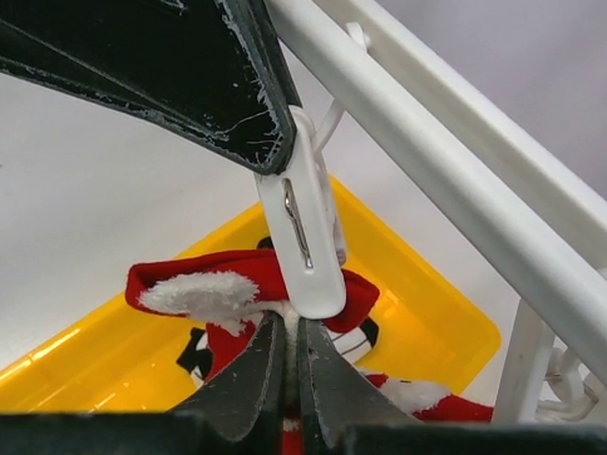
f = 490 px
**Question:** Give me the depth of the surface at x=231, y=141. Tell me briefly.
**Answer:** That's 10.8 centimetres.

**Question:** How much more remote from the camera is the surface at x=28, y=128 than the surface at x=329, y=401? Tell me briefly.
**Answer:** Around 46.1 centimetres deeper.

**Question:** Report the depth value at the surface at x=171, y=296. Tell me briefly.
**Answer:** About 13.0 centimetres from the camera.

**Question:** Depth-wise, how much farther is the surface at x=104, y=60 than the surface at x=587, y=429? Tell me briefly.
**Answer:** 6.3 centimetres.

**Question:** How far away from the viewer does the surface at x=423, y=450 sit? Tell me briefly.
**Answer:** Around 3.2 centimetres.

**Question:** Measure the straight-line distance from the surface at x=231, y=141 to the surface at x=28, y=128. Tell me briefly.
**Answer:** Looks like 52.6 centimetres.

